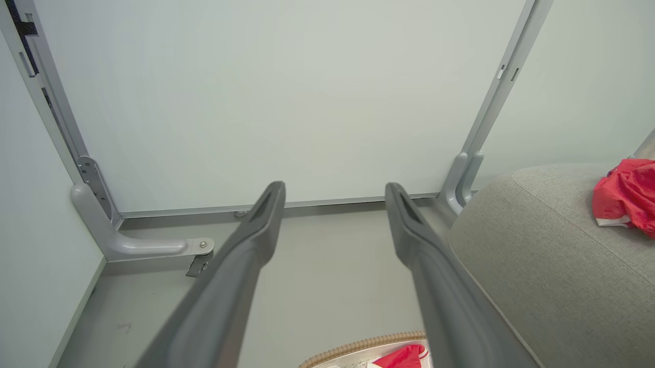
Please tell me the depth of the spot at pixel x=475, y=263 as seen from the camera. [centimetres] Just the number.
52.1
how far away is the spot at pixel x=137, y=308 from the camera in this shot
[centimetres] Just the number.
49.4
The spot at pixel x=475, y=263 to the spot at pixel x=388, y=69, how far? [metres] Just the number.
0.468
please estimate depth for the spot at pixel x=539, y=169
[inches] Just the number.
19.9
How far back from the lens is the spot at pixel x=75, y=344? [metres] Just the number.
0.422
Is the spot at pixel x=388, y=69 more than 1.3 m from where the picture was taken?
nope
